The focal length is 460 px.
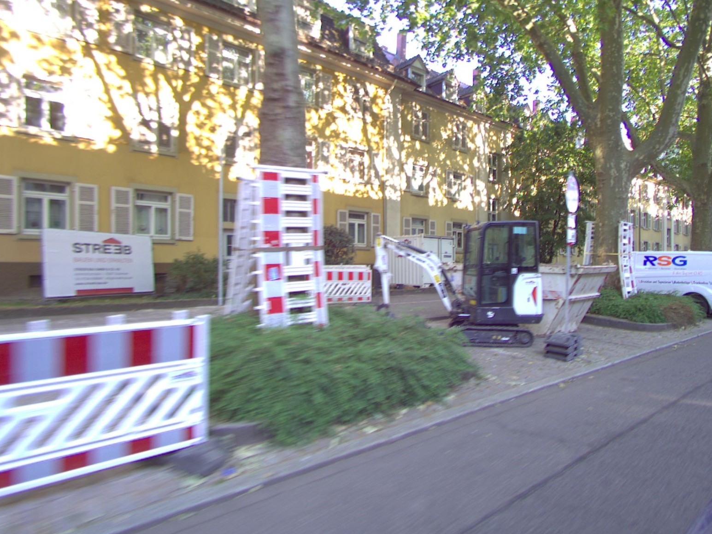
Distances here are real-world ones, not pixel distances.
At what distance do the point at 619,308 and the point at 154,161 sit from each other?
14.9m

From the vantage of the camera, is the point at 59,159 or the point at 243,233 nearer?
the point at 243,233

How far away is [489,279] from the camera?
9.09m

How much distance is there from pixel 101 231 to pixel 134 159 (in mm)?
2521

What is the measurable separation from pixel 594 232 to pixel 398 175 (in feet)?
37.6

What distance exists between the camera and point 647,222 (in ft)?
150

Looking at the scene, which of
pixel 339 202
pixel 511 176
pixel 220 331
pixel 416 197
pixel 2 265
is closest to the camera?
pixel 220 331

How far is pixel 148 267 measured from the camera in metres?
14.9

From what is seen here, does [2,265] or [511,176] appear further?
[511,176]

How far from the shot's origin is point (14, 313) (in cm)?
1068

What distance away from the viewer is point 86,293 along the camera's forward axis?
42.6 feet

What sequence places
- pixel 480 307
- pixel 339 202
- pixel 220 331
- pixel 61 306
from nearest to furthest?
pixel 220 331
pixel 480 307
pixel 61 306
pixel 339 202

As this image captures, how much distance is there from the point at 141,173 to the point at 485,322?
1248cm

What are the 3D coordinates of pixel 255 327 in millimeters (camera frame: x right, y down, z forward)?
(-1152, 663, 5280)

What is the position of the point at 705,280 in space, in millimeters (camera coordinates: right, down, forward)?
(10314, 397, 13250)

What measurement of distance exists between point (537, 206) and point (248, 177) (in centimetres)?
3007

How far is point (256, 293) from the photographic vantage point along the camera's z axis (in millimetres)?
5965

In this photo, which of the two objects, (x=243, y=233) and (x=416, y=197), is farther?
(x=416, y=197)

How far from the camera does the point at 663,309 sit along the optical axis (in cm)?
1091

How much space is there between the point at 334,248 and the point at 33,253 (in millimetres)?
9577

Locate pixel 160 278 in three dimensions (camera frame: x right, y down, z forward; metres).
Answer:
(-6.78, 0.37, 16.03)

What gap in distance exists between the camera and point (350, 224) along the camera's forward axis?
71.3ft

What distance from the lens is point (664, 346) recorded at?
865cm
